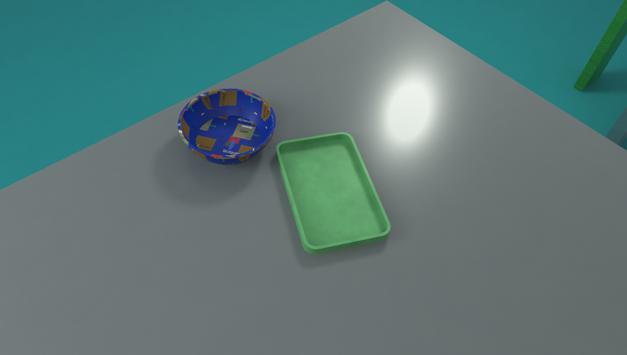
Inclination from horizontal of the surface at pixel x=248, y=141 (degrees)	0
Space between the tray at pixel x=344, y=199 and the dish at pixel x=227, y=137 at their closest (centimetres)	1.4
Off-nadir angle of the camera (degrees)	39
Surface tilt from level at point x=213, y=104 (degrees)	63
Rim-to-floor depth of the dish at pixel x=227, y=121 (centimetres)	3.8
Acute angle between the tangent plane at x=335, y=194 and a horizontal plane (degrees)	0
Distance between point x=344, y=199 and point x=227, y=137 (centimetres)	21.4
